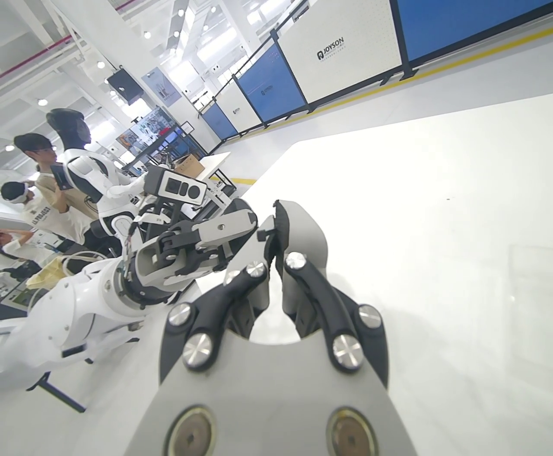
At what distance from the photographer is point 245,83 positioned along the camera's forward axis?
3244 mm

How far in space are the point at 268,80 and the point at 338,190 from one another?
128.80 inches

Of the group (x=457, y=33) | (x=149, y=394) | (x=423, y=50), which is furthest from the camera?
(x=423, y=50)

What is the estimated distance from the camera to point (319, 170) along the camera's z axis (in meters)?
0.503

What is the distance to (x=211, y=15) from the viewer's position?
408.1 centimetres

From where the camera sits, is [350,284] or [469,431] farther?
[350,284]

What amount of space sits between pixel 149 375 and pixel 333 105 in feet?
10.506

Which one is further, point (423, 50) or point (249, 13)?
point (249, 13)

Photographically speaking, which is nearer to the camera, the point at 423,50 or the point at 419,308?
the point at 419,308

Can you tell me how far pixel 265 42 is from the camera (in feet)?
8.536

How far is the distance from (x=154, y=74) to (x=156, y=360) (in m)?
5.285

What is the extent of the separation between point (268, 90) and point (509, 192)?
3.527 m

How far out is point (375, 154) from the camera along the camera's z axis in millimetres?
420

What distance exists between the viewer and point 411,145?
0.374 meters

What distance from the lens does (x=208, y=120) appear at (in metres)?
4.753

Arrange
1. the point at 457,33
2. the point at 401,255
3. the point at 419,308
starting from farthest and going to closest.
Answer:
the point at 457,33 → the point at 401,255 → the point at 419,308

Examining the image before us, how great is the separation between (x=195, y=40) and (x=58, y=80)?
284.6cm

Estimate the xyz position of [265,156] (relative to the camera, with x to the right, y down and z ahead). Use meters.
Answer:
(-0.184, -0.845, 2.656)

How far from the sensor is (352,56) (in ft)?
6.821

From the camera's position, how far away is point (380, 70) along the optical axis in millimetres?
2036

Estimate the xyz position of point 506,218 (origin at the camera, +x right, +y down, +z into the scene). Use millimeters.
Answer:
(248, 0, 214)

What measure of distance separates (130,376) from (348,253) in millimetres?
1979

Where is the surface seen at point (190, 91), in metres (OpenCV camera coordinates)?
(-2.134, -3.018, 4.586)
